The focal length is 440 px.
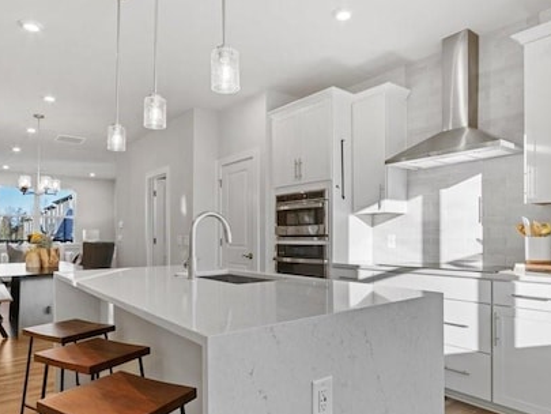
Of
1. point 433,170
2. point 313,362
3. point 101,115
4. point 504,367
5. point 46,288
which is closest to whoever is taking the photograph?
point 313,362

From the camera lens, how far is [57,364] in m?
1.70

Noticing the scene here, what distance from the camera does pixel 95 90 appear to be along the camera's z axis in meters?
4.78

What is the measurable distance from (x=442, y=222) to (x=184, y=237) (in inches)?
125

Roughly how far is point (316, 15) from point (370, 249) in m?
2.10

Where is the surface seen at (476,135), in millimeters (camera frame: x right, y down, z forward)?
(1434, -500, 3200)

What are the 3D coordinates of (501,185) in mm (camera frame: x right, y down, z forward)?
(1668, -147, 3295)

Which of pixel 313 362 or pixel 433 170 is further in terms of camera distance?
pixel 433 170

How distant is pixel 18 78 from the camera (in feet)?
14.3

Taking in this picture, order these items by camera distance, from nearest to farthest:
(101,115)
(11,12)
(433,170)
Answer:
(11,12) < (433,170) < (101,115)

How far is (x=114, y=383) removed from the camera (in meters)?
1.47

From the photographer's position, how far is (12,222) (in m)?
10.1

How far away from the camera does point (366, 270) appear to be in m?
3.46

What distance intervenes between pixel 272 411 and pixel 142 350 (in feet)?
3.21

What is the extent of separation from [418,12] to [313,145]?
1.36m

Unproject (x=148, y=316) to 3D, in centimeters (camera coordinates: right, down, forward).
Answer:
(-39, 34, 133)

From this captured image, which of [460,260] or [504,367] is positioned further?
[460,260]

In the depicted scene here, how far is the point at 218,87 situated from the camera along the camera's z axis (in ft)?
6.90

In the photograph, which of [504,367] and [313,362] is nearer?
[313,362]

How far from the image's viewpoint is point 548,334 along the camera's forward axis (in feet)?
8.04

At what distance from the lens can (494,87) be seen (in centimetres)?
342

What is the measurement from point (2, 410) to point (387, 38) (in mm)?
3789

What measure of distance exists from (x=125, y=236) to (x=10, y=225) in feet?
14.2
